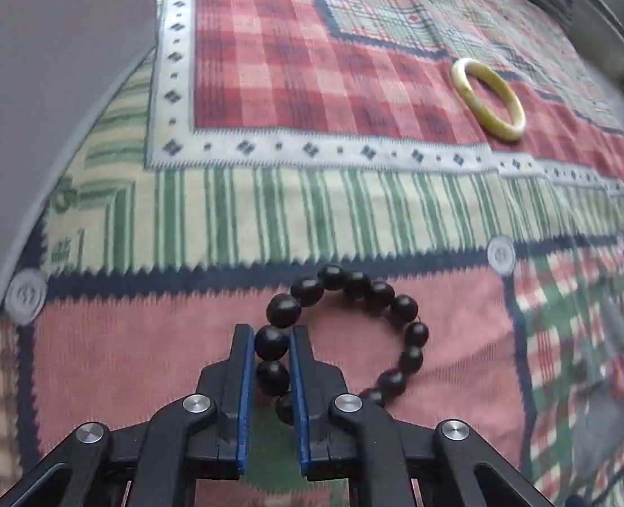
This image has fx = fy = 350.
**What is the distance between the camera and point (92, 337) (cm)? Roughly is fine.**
About 11 centimetres from the camera.

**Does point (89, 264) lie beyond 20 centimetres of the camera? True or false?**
false

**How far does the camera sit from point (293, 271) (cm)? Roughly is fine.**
Point (293, 271) sits about 14 centimetres away.

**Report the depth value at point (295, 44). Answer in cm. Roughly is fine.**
The depth is 19 centimetres.

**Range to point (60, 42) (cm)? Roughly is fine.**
Depth: 8 centimetres.

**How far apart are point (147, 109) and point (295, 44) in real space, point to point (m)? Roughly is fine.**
Roughly 0.10 metres.

